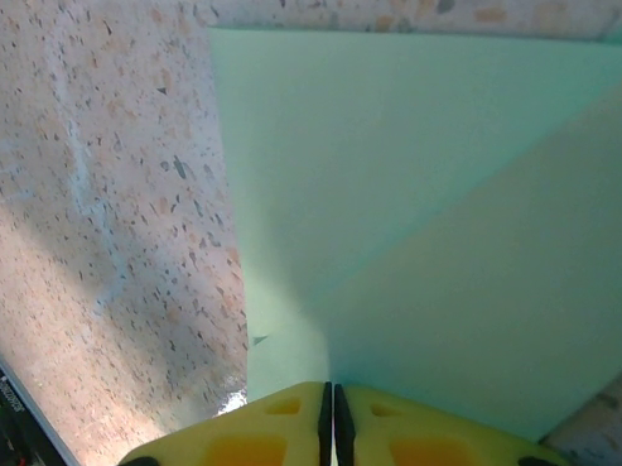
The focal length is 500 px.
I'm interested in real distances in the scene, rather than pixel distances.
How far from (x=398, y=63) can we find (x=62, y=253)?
0.547 ft

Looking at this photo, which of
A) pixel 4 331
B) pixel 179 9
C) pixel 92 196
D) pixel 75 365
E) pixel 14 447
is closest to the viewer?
pixel 179 9

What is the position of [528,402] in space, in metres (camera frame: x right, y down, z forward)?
(0.029, 0.023, 0.066)

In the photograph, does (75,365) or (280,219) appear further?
(75,365)

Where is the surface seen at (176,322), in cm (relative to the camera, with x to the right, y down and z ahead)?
(-3.7, 2.4, 13.6)

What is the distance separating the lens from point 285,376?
0.105 metres

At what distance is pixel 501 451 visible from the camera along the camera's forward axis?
0.208ft

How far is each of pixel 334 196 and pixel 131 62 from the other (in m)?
0.058

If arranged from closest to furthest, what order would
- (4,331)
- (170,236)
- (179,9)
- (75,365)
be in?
(179,9), (170,236), (75,365), (4,331)

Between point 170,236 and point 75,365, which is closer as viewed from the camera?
point 170,236

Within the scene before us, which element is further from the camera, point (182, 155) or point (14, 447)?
point (14, 447)

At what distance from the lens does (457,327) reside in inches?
2.78

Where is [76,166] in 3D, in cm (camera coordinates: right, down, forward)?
(-6.9, -2.0, 14.7)

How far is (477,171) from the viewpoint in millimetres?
59

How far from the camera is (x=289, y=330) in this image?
0.099 meters

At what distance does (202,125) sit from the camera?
95 mm

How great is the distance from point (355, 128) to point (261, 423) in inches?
1.76

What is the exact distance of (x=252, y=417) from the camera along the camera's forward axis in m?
0.075

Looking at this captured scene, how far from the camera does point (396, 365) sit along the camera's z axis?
82mm

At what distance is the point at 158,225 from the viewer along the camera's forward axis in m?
0.123

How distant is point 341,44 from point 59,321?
8.22 inches

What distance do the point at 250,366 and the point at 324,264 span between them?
0.041m
